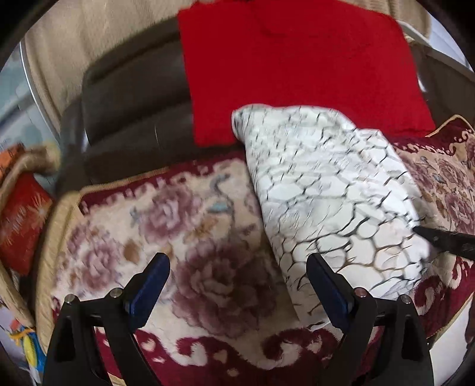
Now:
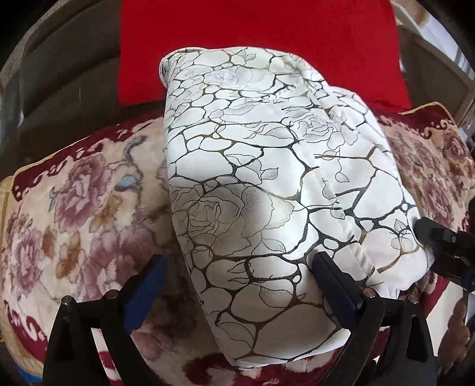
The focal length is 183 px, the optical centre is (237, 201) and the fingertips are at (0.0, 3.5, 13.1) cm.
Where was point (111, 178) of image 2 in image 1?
[202, 204]
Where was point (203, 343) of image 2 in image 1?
[280, 320]
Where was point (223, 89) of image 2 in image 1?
[290, 142]
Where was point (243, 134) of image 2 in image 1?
[307, 170]
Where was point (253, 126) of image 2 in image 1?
[312, 165]
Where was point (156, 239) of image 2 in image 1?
[249, 247]
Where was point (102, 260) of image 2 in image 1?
[197, 264]
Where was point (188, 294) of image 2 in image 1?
[272, 283]
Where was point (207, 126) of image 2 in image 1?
[283, 168]
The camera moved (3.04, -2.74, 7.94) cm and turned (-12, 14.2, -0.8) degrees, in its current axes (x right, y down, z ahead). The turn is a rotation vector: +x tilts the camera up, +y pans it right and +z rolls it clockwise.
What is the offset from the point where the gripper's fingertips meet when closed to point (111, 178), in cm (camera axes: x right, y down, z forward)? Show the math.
In image 1: (202, 204)
Lens distortion: too large to triangulate
Depth by eye ~ 18.8 cm
Right of the camera ~ -15.9 cm
Down from the camera ~ -2.9 cm
Offset = (right, down, depth) - fingertips = (-15.9, -2.9, 18.8) - (0.0, 3.5, 13.1) = (-15.9, -6.4, 5.7) cm
Would the fingertips close on that exact spot? no
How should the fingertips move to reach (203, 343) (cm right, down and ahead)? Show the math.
In image 1: (280, 320)
Lens distortion: too large to triangulate
Depth by eye ~ 12.0 cm
Right of the camera ~ -3.0 cm
Down from the camera ~ 12.2 cm
Offset = (right, down, depth) - fingertips = (-3.0, 12.2, 12.0) - (0.0, 3.5, 13.1) = (-3.0, 8.7, -1.1) cm
Would the fingertips close on that exact spot? no
